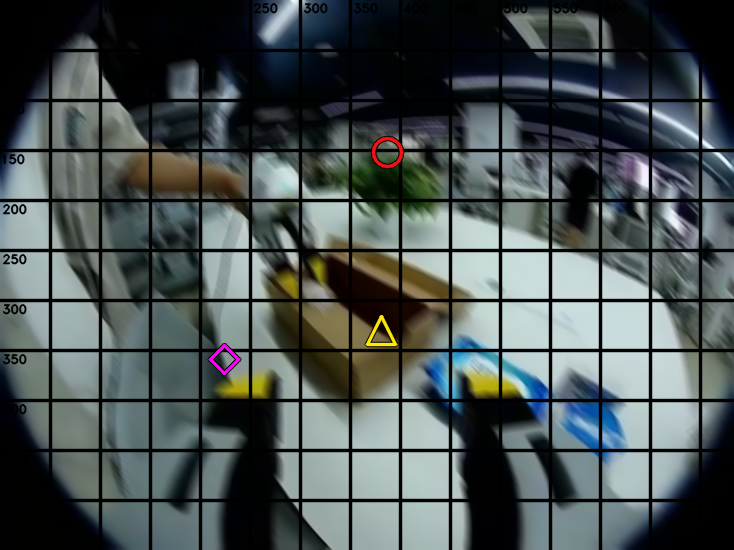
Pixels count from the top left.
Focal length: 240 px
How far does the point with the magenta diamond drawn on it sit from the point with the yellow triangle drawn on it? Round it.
1 ft
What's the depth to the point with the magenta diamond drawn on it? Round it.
1 ft
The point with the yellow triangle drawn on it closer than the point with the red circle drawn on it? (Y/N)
Y
